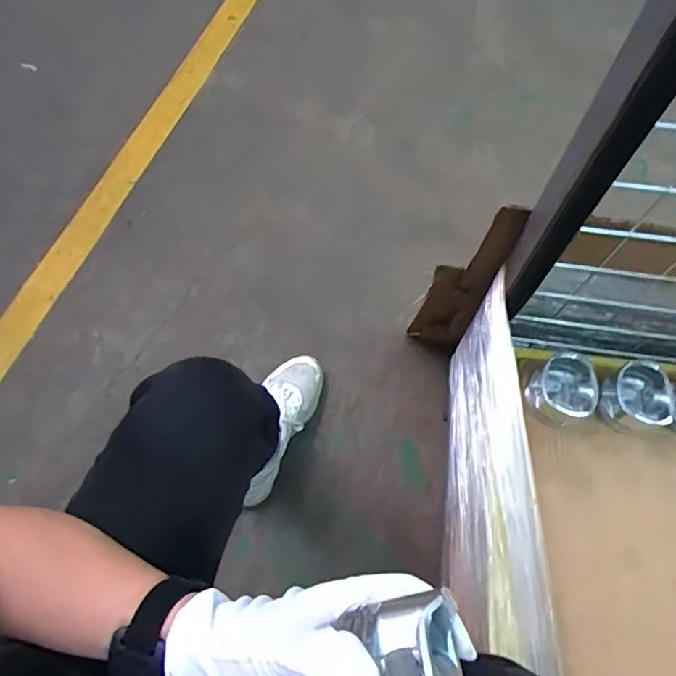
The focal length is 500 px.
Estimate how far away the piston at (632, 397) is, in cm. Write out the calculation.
Endpoints: (600, 398), (675, 397)
Real size ~ 9.0 cm
Size in pixels = sqrt((675 - 600)**2 + (398 - 397)**2) = 75 px
Distance from the camera = focal length * real size / size in pixels = 500 * 9.0 / 75 = 60.0 cm
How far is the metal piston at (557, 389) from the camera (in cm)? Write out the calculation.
Endpoints: (524, 389), (599, 389)
Real size ~ 8.9 cm
Size in pixels = 599 - 524 = 75 px
Distance from the camera = focal length * real size / size in pixels = 500 * 8.9 / 75 = 59.3 cm
